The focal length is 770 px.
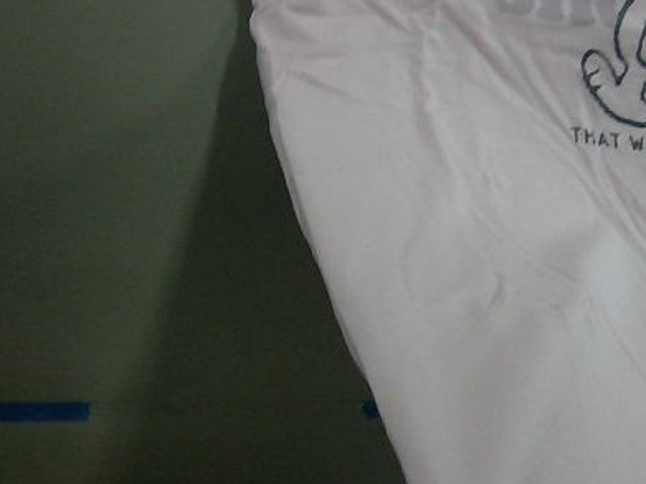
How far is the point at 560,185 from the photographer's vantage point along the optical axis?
1.405 feet

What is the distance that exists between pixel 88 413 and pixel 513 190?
254 mm

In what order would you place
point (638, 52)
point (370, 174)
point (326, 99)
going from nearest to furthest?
point (370, 174) → point (326, 99) → point (638, 52)

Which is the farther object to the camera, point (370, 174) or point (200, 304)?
point (200, 304)

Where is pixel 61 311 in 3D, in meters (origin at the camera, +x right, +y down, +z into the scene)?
(-0.135, 0.036, 0.417)

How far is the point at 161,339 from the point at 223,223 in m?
0.07

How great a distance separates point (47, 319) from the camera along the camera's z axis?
41.5 centimetres

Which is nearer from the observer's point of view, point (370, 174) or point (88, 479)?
point (370, 174)

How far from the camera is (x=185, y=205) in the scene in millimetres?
426

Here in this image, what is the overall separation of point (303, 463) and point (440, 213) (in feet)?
0.53

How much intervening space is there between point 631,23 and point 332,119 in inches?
7.96

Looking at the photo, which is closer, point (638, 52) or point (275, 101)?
point (275, 101)

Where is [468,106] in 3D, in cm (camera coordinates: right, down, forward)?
(8.2, -7.7, 42.8)

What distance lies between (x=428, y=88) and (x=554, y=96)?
3.22 inches

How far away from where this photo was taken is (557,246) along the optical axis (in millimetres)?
402

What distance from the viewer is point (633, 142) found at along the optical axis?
451mm

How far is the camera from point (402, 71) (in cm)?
42.5

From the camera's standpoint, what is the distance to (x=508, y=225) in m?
0.40

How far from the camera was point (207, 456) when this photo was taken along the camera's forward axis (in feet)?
1.39

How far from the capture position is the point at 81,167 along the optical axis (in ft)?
1.38

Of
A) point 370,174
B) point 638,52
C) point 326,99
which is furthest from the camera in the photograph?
point 638,52

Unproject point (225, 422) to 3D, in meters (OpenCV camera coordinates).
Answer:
(-0.052, 0.097, 0.426)

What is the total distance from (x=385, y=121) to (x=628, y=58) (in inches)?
6.52
